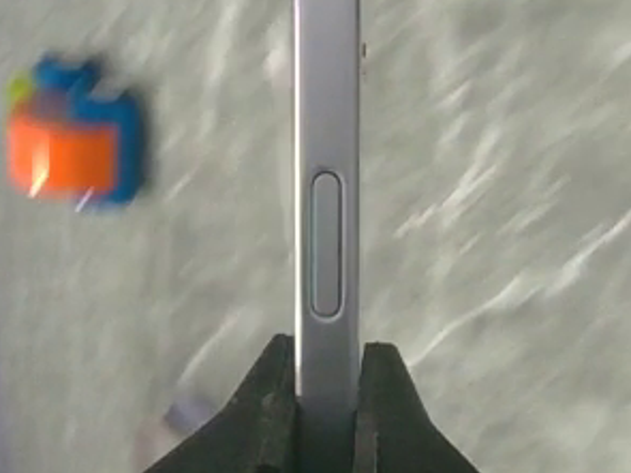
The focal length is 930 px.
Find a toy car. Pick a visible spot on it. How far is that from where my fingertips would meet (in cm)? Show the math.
Where the fingertips would meet: pixel (338, 358), depth ≈ 14.9 cm
Toy car: pixel (71, 127), depth ≈ 42.9 cm
Forward = object depth - fingertip depth = 42.9 - 14.9 = 28.0 cm
Right of the fingertips ≈ -13.4 cm
Down from the fingertips ≈ -7.2 cm
Distance = sqrt(forward^2 + right^2 + down^2) = sqrt(28.0^2 + (-13.4)^2 + (-7.2)^2) = 31.9 cm
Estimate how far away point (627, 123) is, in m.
0.22
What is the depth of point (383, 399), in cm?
11.3
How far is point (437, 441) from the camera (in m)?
0.10
